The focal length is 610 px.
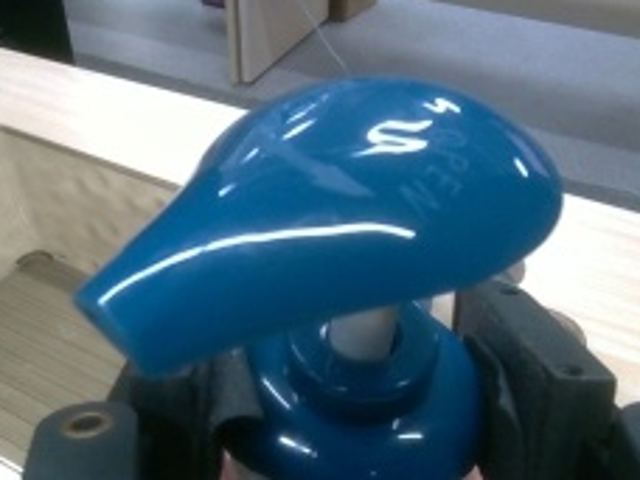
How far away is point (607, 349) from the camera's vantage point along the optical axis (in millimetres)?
291

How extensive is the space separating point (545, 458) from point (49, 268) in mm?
292

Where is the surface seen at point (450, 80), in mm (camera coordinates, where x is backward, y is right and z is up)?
(-1884, 387, 476)

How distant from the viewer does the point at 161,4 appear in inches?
89.23

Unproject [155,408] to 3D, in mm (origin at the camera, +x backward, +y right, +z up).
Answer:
(-71, -20, -20)

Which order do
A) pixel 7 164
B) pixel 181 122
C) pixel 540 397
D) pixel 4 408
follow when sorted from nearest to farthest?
pixel 540 397, pixel 4 408, pixel 7 164, pixel 181 122

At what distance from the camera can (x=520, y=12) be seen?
4.721 ft

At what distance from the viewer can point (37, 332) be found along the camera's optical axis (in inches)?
11.01

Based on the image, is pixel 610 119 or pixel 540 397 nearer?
pixel 540 397

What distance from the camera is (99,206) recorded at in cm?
27.7

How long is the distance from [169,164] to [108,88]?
11.5 cm

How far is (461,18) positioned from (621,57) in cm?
54.2

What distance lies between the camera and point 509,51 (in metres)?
2.050

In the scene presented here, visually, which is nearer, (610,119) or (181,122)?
(181,122)

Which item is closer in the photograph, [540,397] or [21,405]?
[540,397]

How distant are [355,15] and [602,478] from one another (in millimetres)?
2268

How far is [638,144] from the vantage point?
165.3 cm

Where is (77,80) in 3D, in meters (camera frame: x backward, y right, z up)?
(-0.472, -0.189, 0.124)

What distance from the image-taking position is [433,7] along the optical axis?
7.581 feet

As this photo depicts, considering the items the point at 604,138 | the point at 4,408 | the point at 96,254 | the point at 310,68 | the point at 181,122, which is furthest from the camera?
the point at 310,68

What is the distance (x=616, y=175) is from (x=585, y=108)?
1.049 ft

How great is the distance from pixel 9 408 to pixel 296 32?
5.939 feet

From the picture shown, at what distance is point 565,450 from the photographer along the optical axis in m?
0.074
